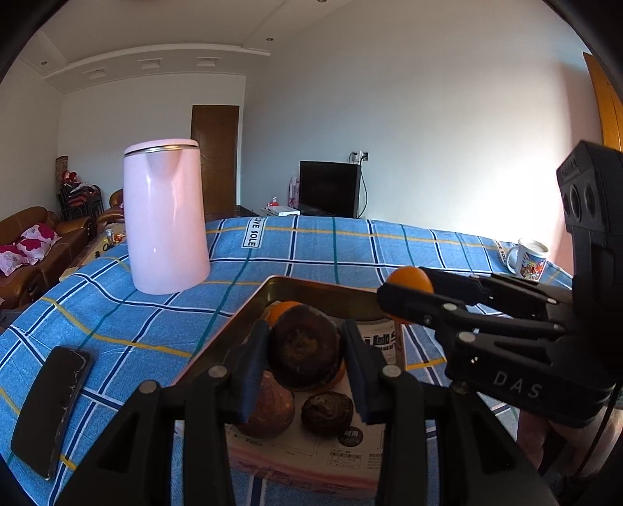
Between the point at (x=205, y=368) and the dark brown fruit at (x=304, y=346), which is at greater depth? Write 'can't see it' for anything that's not in the picture. -> the point at (x=205, y=368)
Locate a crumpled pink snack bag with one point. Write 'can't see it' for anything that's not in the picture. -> can't see it
Locate a pink kettle with one point. Write 'can't see it' for anything that's not in the picture. -> (x=166, y=217)
